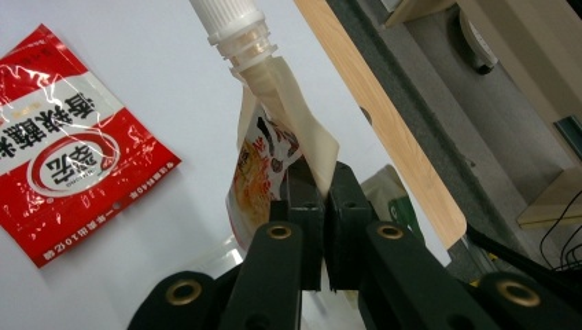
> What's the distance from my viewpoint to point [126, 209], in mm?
Its depth is about 315 mm.
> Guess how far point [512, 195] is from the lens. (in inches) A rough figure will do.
It's 55 in away.
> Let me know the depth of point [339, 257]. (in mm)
Around 79 mm.
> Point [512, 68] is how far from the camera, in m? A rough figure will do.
Maybe 1.14 m.
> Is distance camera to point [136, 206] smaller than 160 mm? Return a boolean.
false
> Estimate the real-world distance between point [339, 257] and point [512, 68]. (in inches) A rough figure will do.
Straight line: 56 in.
